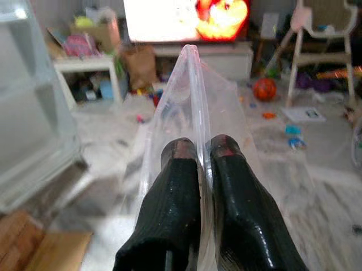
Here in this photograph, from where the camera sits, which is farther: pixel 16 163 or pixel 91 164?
pixel 91 164

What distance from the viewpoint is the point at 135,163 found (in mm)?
1267

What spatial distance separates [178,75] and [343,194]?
1.215m

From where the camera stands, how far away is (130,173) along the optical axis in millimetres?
1204

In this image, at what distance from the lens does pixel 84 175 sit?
1.200m

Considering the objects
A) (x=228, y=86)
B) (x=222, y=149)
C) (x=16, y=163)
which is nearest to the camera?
(x=222, y=149)

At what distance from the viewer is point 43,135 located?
2.865 ft

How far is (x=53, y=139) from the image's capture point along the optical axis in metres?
0.895

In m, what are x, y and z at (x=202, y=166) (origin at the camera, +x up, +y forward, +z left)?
(-0.012, 0.080, -0.007)

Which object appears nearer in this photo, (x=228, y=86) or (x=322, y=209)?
(x=228, y=86)

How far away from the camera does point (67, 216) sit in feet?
3.282

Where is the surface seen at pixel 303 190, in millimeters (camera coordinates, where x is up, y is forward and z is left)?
(-273, 1082, -576)

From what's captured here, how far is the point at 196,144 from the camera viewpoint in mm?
89

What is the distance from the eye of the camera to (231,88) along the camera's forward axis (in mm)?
172

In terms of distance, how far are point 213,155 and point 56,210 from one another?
115.8 centimetres

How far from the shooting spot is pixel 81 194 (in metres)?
1.102

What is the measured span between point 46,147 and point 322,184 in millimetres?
1238

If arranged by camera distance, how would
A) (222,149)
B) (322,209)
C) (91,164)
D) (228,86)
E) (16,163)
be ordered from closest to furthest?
(222,149)
(228,86)
(16,163)
(322,209)
(91,164)

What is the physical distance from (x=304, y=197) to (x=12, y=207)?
1.165 metres

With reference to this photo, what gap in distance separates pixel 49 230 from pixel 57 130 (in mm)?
423

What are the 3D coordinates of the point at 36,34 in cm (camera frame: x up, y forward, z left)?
(31.1, 71.3, 45.6)

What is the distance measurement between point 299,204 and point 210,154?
1113 millimetres

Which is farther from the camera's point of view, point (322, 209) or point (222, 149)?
point (322, 209)
